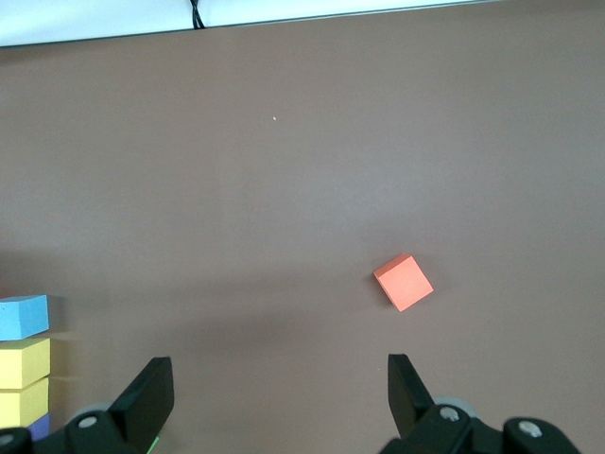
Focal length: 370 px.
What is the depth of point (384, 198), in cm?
60.5
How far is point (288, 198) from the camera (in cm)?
60.9
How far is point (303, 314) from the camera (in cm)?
60.8
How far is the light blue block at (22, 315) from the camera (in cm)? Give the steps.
Actual size ≈ 6.5 cm
Endpoints: (22, 296), (24, 337)
Apparent size = √((24 - 22)² + (337 - 296)²) = 41 px
Depth = focal length · actual size / apparent size = 370 · 6.5 / 41 = 58.7 cm
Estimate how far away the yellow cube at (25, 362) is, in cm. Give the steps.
Actual size ≈ 7.1 cm
Endpoints: (25, 340), (25, 387)
Apparent size = 387 - 340 = 47 px
Depth = focal length · actual size / apparent size = 370 · 7.1 / 47 = 55.9 cm
